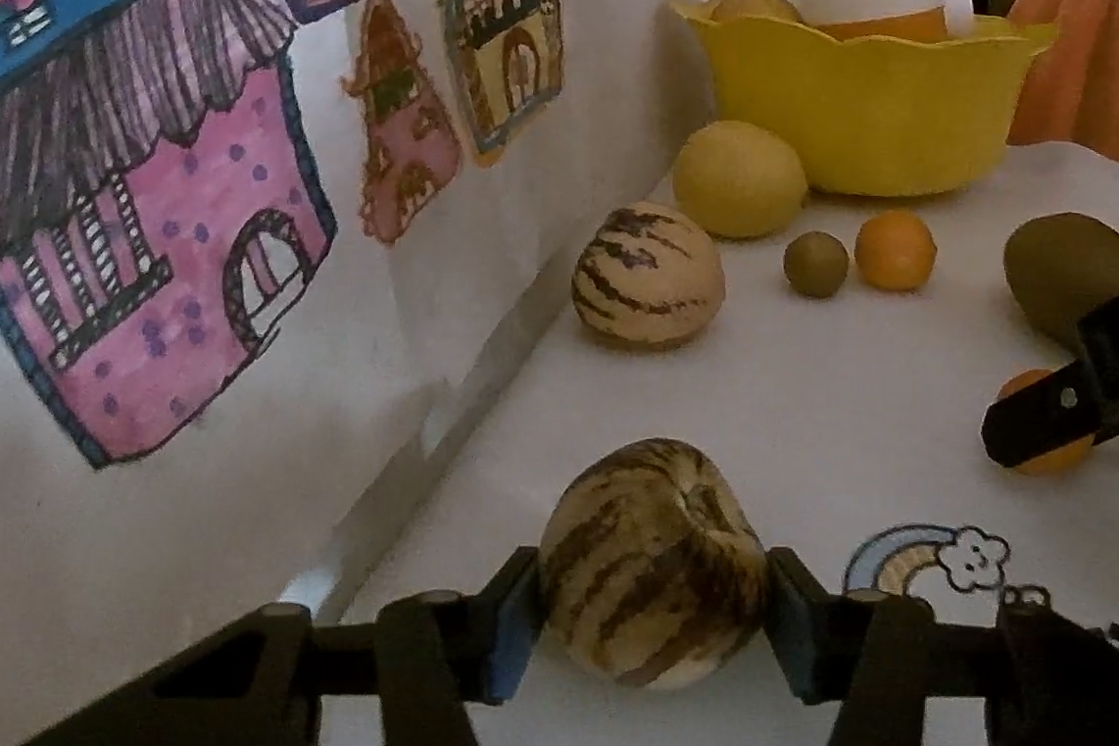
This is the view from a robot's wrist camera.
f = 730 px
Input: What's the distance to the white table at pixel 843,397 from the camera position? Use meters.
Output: 0.235 m
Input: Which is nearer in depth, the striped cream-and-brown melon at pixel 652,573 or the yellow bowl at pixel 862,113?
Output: The striped cream-and-brown melon
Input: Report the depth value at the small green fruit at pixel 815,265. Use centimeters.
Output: 27.9 cm
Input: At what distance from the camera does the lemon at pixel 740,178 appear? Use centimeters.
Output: 31.0 cm
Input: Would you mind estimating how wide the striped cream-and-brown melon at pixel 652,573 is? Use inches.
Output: 1.7 in
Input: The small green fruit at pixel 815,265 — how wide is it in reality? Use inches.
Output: 1.1 in
